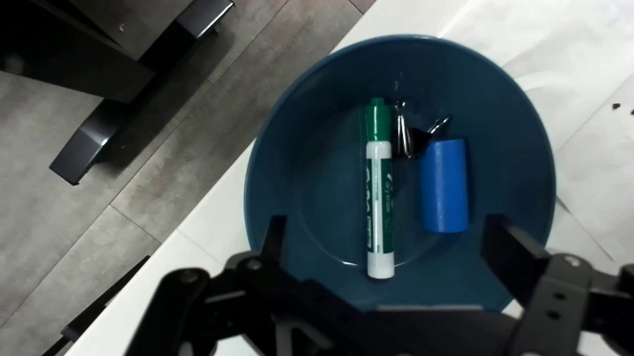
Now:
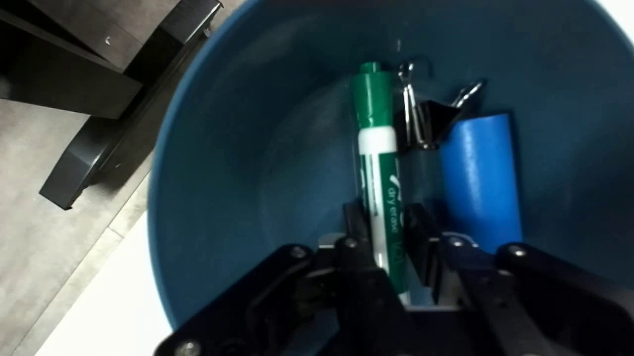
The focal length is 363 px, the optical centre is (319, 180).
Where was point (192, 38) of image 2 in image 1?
[204, 34]
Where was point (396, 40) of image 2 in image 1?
[395, 83]
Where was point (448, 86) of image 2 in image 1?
[427, 118]
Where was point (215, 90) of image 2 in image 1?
[284, 114]
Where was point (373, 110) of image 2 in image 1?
[377, 130]
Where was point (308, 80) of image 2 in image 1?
[335, 107]
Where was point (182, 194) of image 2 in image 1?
[258, 176]
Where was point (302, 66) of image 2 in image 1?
[334, 99]
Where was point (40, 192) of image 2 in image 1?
[50, 166]
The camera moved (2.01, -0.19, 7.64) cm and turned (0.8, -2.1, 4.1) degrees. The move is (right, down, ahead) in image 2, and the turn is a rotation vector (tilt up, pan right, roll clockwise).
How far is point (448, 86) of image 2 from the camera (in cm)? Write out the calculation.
In image 1: (427, 118)
Lens distortion: small
Without the rotation = (427, 118) rotated by (-0.8, 2.1, -4.1) degrees = (437, 114)
Disparity in y = 114 − 86 = 28 px
Pixels from centre = 114 − 180 = -66 px
Depth = (focal length × move down − pixels from centre × move ahead) / disparity = (363 × (-0.19) − (-66) × 7.64) / 28 = (-68.97 − (-504.24)) / 28 = 435.27 / 28 = 15.5 cm
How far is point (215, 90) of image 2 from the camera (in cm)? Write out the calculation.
In image 1: (284, 114)
Lens distortion: small
Without the rotation = (284, 114) rotated by (-0.8, 2.1, -4.1) degrees = (293, 122)
Disparity in x = 293 − 215 = 78 px
Pixels from centre = 293 − 319 = -26 px
Depth = (focal length × move right − pixels from centre × move ahead) / disparity = (363 × 2.01 − (-26) × 7.64) / 78 = (729.63 − (-198.64)) / 78 = 928.27 / 78 = 11.9 cm
